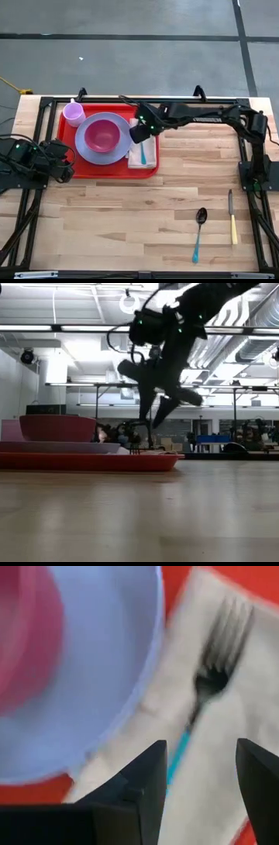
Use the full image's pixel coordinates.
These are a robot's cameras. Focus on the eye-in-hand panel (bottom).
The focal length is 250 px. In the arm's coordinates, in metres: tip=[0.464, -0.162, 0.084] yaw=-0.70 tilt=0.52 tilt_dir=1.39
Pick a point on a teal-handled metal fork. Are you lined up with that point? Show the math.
Teal-handled metal fork: at (210, 689)
Where the gripper would land: (218, 741)
Gap right in the picture ≈ -0.006 m
Gap up in the picture ≈ 0.037 m
Picture right, in the arm's axes = (cos(yaw), sin(yaw)) = (cos(-0.70), sin(-0.70)) = (0.765, -0.644)
Picture up, in the arm's axes = (-sin(yaw), cos(yaw)) = (0.644, 0.765)
Move = gap right × picture right + gap up × picture up = -0.006 × (0.765, -0.644) + 0.037 × (0.644, 0.765) = (0.019, 0.032) m
Goal = tip + move = (0.464, -0.162) + (0.019, 0.032) = (0.483, -0.130) m
Length of the move = √(0.019² + 0.032²) = 0.037 m
Lined up (within 0.02 m)? 0.037 ≥ 0.02, so no
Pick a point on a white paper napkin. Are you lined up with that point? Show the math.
White paper napkin: at (273, 698)
Where the gripper would land: (218, 741)
Gap right in the picture ≈ 0.037 m
Gap up in the picture ≈ 0.029 m
Picture right, in the arm's axes = (cos(yaw), sin(yaw)) = (cos(-0.70), sin(-0.70)) = (0.765, -0.644)
Picture up, in the arm's axes = (-sin(yaw), cos(yaw)) = (0.644, 0.765)
Move = gap right × picture right + gap up × picture up = 0.037 × (0.765, -0.644) + 0.029 × (0.644, 0.765) = (0.047, -0.002) m
Goal = tip + move = (0.464, -0.162) + (0.047, -0.002) = (0.511, -0.164) m
Length of the move = √(0.047² + (-0.002)²) = 0.047 m
Lined up (within 0.02 m)? 0.047 ≥ 0.02, so no
